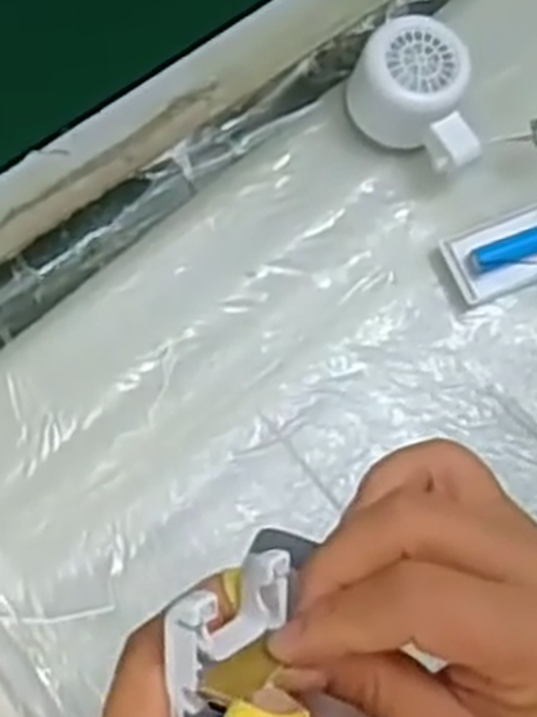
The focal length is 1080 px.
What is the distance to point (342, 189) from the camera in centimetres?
59.2

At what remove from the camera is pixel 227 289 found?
0.577 m

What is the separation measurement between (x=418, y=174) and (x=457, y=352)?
0.330 feet

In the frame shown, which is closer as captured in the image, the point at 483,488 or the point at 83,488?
the point at 483,488

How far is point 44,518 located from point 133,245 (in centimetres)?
15.1

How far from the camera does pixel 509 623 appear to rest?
0.277 metres

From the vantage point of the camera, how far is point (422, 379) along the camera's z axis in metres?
0.572

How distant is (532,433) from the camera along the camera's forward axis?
573 millimetres

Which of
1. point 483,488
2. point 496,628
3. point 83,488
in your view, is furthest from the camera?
point 83,488

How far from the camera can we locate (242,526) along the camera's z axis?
553 mm

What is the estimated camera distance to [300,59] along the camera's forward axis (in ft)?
2.018

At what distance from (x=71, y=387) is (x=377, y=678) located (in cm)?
29.9

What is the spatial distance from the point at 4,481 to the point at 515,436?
10.39 inches

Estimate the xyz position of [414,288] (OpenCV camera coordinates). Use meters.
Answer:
(0.077, -0.037, 0.581)

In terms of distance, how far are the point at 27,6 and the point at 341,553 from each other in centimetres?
45.6

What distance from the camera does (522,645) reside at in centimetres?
27.7

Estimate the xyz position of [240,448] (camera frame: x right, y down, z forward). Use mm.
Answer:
(-15, 47, 563)

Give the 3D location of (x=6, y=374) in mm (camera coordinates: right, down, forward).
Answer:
(-137, 8, 559)

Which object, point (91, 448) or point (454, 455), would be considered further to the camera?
point (91, 448)

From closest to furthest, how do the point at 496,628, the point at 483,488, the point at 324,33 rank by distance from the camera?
the point at 496,628 → the point at 483,488 → the point at 324,33

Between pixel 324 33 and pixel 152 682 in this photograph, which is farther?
pixel 324 33

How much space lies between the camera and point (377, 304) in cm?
58.1

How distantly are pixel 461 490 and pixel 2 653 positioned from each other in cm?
28.6
